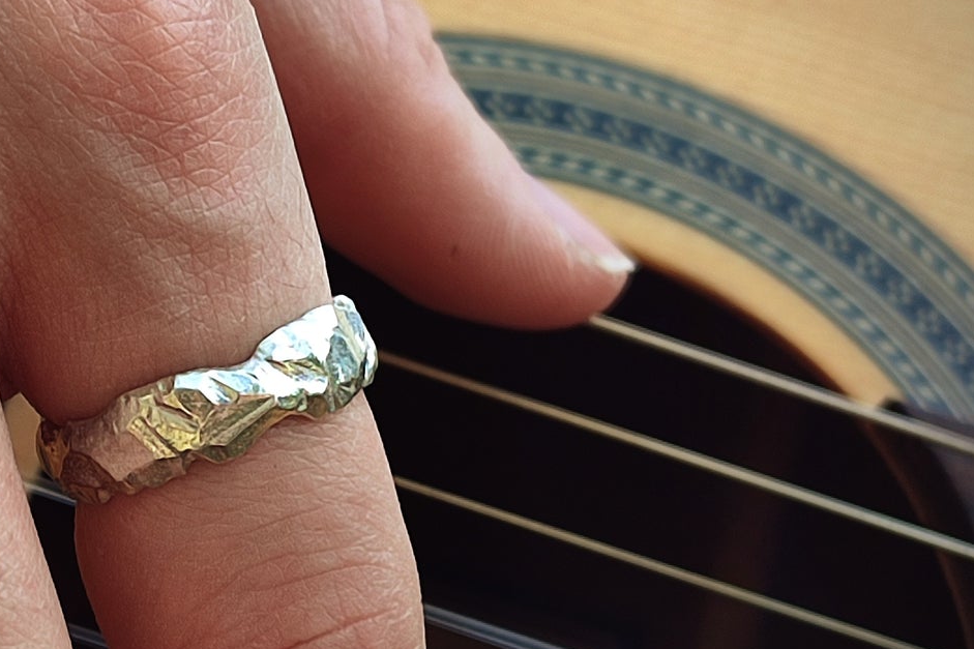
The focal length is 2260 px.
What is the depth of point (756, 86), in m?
0.209
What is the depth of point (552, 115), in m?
0.204
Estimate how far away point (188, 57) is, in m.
0.143
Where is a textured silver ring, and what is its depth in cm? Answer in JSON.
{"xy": [211, 409], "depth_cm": 14.3}
